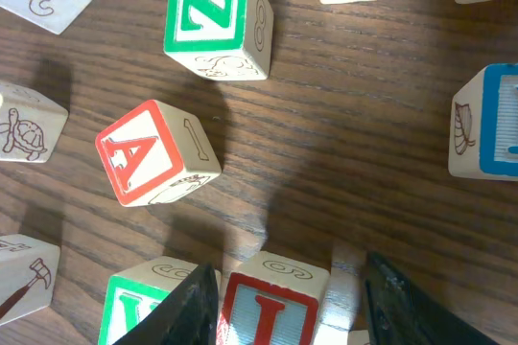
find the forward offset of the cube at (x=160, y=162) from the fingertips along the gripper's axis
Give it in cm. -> 2.5 cm
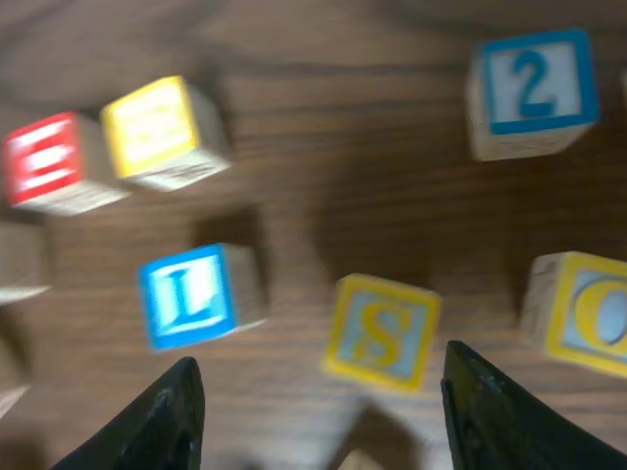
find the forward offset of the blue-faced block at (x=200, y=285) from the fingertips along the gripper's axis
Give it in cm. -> 5.0 cm
